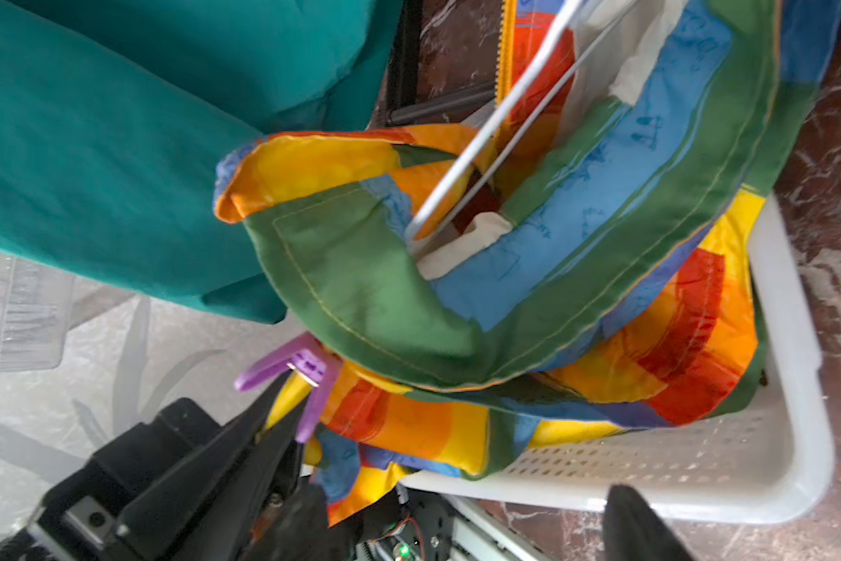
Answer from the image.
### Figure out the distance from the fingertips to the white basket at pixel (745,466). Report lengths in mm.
Approximately 216 mm.

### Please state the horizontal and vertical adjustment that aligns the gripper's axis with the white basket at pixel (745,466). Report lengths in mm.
Right 145 mm and down 120 mm.

